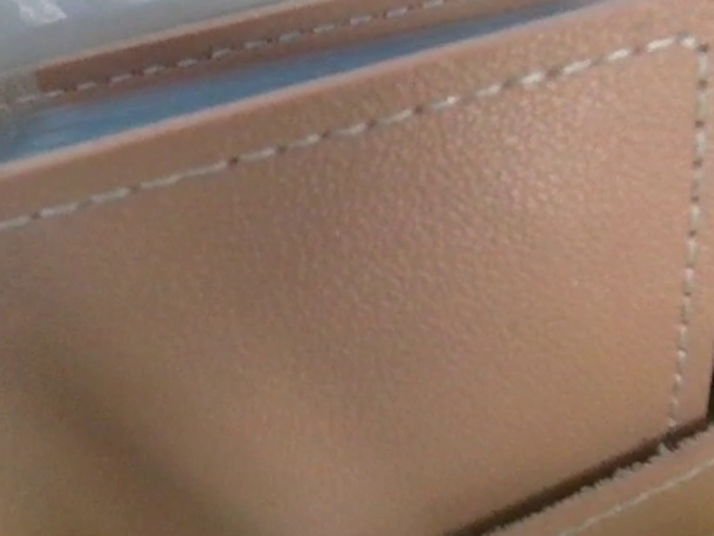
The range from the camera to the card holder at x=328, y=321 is fifty-three millimetres.
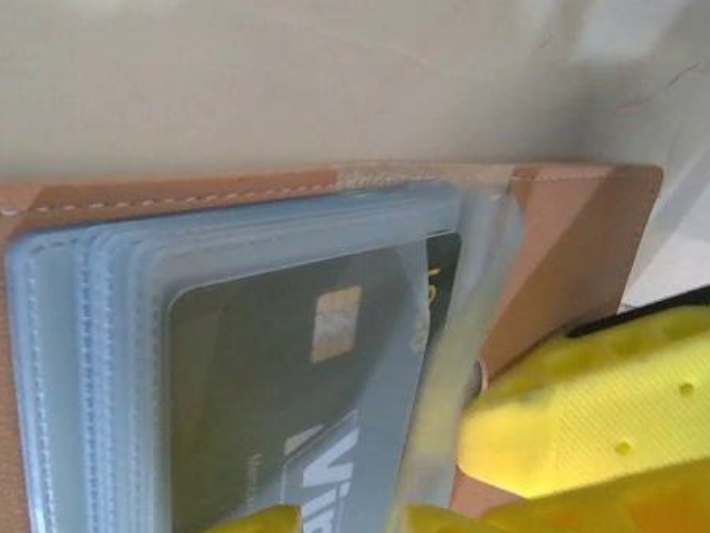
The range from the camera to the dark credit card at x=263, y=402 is eighty-six millimetres.
